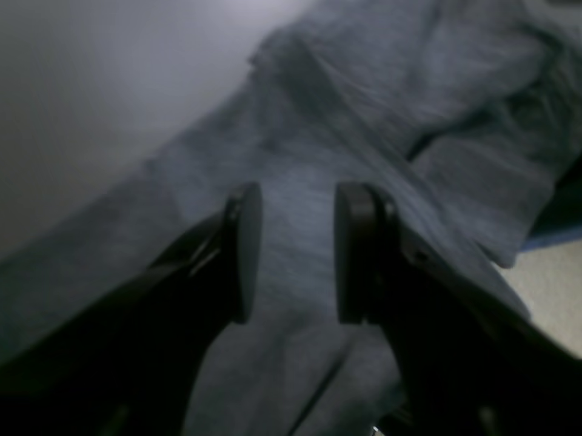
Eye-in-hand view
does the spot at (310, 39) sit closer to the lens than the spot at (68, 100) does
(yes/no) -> no
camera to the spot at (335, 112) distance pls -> Measured from the camera, the spot at (335, 112) is 22.0 cm away.
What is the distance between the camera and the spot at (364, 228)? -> Along the camera's viewing axis, the spot at (364, 228) is 8.5 cm out.
